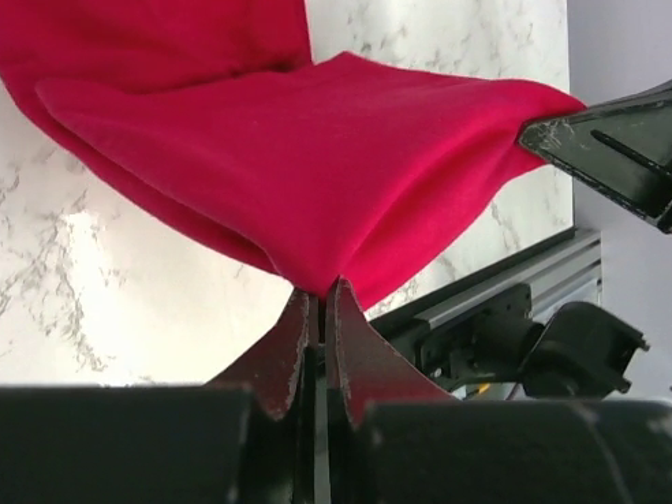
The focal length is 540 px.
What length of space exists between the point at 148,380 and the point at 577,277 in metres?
0.591

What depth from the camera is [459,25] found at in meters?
0.506

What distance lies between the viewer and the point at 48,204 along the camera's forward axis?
290mm

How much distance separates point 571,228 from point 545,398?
0.316 meters

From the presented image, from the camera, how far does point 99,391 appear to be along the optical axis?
0.035 m

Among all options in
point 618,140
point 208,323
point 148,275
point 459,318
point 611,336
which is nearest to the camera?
point 618,140

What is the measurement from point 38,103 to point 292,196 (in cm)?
17.2

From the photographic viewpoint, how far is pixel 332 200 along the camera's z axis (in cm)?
17.7

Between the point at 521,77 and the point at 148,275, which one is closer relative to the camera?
the point at 148,275

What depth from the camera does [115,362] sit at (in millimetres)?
326

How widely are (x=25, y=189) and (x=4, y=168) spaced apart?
0.56 inches

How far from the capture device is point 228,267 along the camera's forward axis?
37.1cm

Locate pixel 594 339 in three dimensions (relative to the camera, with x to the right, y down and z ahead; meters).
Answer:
(0.223, 0.075, 0.465)

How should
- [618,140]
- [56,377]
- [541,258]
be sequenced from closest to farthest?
[618,140] → [56,377] → [541,258]

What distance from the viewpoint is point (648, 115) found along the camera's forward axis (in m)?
0.259

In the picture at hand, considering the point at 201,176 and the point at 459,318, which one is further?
the point at 459,318

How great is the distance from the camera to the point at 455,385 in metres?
0.546

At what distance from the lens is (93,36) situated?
27.8 centimetres

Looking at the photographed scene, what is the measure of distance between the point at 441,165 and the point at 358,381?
0.156 metres

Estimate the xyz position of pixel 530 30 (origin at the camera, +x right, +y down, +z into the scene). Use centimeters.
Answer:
(21.8, -24.8, 59.0)

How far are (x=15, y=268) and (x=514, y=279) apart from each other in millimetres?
501

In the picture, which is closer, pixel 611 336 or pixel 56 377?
pixel 56 377

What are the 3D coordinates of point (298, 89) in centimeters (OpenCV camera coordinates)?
(-2.2, -9.7, 31.4)
